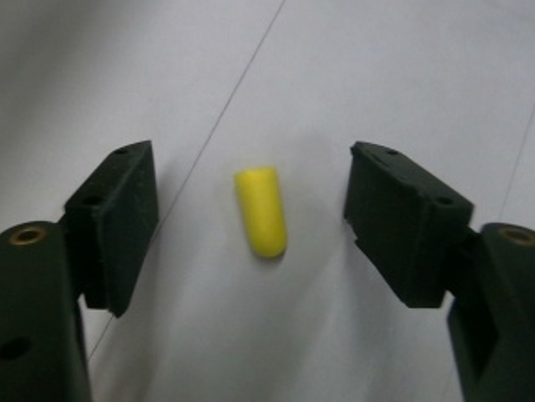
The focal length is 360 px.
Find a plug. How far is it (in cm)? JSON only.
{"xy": [261, 211], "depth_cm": 9.9}
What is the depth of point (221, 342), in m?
0.101
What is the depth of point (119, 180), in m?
0.075
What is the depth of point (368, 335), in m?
0.103
